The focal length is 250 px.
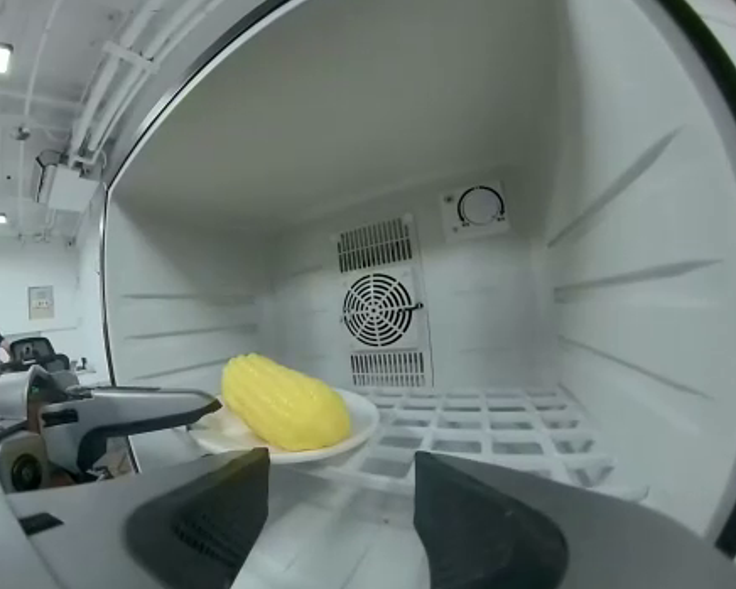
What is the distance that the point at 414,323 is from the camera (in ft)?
0.896

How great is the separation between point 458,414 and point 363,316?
15.2 centimetres

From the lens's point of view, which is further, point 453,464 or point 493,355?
point 493,355

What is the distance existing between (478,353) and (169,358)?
321 mm

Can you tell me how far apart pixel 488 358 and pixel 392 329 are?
10.6 centimetres

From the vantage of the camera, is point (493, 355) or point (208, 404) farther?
point (493, 355)

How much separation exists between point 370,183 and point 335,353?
204 millimetres

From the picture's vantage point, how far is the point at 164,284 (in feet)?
0.728

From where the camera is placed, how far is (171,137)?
0.147 metres

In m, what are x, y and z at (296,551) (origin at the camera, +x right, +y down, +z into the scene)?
(-0.072, 0.278, 0.189)

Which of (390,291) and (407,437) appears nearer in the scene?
(407,437)

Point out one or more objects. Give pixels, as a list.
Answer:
- wire shelf [487, 417]
- white plate [360, 414]
- fridge [620, 314]
- corn [287, 400]

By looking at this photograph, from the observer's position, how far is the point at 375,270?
11.49 inches

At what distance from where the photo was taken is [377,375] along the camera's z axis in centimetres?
28.9

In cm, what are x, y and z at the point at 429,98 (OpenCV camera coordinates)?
(4.5, -13.8, 16.0)

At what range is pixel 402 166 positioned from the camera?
0.802ft

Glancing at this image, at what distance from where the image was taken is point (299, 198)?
28.3 cm

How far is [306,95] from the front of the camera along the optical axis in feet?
0.480
